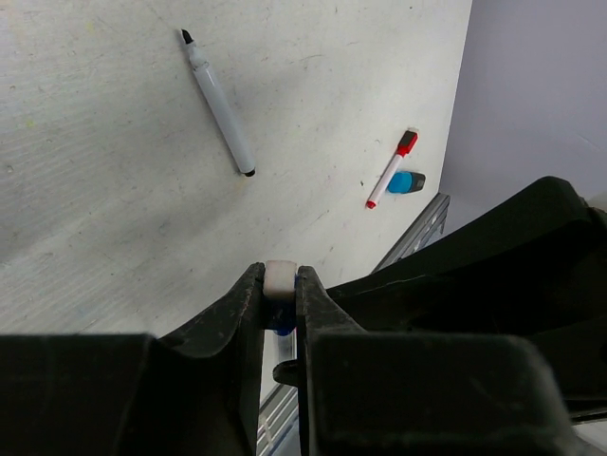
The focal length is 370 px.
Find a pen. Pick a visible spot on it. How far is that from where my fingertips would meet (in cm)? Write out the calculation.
Where the fingertips would meet: at (282, 273), depth ~ 14.9 cm
Pen: at (229, 123), depth ~ 20.1 cm
Ahead = object depth - fingertip depth = 20.1 - 14.9 = 5.2 cm
Right of the fingertips ~ -3.1 cm
Down from the fingertips ~ -7.5 cm
Total distance = sqrt(ahead**2 + right**2 + down**2) = sqrt(5.2**2 + (-3.1)**2 + (-7.5)**2) = 9.6 cm
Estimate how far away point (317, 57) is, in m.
0.254
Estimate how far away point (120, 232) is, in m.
0.178
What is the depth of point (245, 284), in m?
0.119
